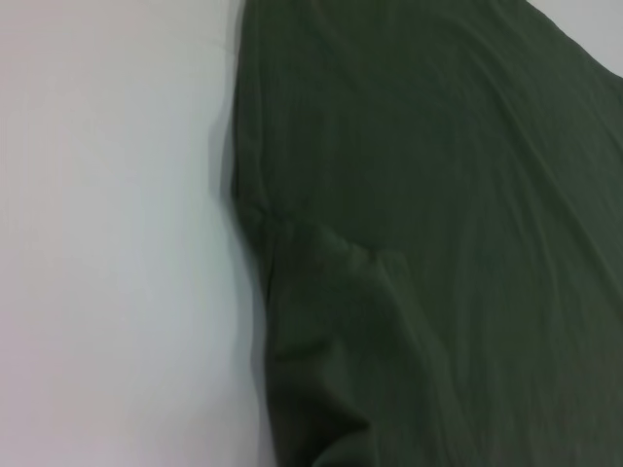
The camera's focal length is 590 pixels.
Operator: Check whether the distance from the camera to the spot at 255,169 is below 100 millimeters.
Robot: no
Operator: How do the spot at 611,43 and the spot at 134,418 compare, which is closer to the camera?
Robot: the spot at 134,418
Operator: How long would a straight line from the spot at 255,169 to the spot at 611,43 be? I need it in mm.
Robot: 663 millimeters
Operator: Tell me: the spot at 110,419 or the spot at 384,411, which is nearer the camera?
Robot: the spot at 110,419
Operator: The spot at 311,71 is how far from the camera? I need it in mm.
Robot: 347 millimeters
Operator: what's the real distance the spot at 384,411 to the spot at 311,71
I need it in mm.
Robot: 196 millimeters
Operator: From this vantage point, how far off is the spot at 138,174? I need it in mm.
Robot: 246 millimeters
